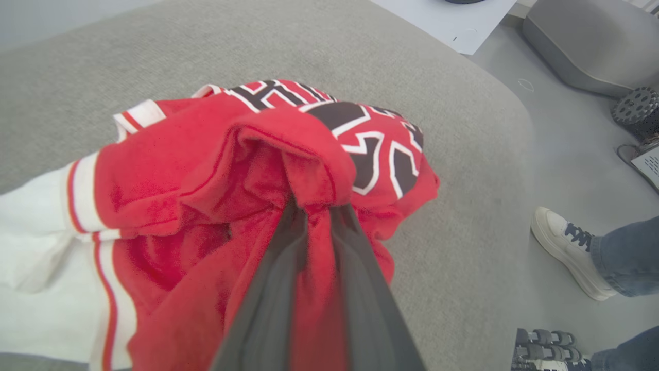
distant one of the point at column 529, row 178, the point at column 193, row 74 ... The point at column 529, row 178
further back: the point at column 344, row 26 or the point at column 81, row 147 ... The point at column 344, row 26
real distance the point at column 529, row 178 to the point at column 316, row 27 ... 0.311 m
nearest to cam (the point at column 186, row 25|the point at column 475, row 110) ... The point at column 186, row 25
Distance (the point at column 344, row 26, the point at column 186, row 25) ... 0.191 m
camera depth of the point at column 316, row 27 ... 0.309 m
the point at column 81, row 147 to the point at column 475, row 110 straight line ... 0.383 m
